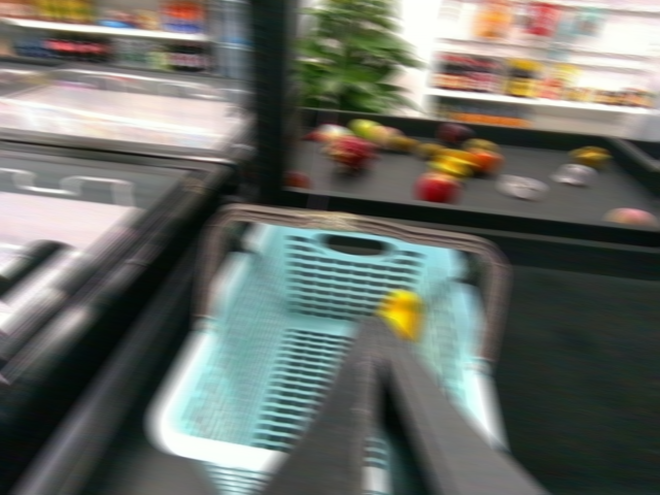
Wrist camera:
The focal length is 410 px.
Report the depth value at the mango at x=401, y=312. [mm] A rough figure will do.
Approx. 619 millimeters

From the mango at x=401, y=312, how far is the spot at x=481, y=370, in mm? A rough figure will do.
Approx. 233 millimeters

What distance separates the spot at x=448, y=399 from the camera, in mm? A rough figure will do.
Approx. 70 millimeters

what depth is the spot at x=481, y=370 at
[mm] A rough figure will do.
Approx. 389 millimeters

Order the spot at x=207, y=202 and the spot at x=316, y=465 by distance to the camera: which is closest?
The spot at x=316, y=465

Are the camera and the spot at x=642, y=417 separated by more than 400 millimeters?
Yes

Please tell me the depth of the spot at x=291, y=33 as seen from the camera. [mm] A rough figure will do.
Approx. 756 millimeters

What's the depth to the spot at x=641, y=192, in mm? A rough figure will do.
Approx. 1312 millimeters

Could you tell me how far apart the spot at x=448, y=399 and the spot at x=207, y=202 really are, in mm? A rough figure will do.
Approx. 782 millimeters

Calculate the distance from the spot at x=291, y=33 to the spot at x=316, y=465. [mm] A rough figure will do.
Approx. 826 millimeters

